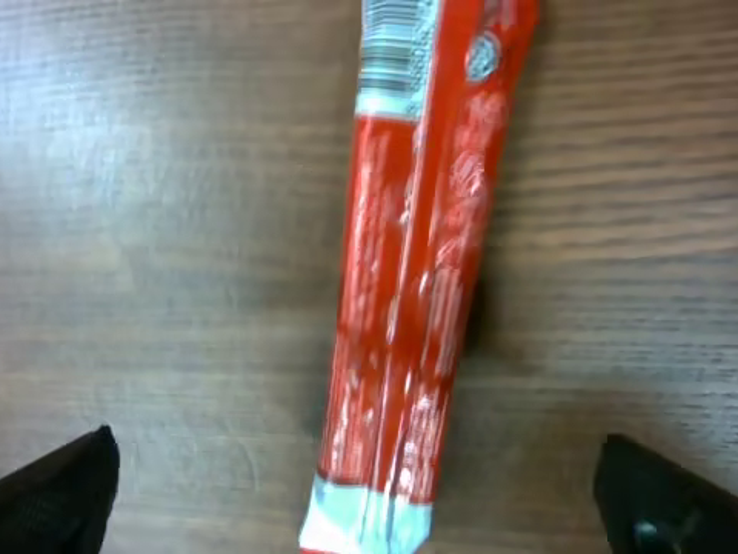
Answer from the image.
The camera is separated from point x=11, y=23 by 11.0 cm.
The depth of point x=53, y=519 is 7.5 cm.
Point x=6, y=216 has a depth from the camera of 12.3 cm.
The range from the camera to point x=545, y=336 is 11.4 cm.
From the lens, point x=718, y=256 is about 10.5 cm away.
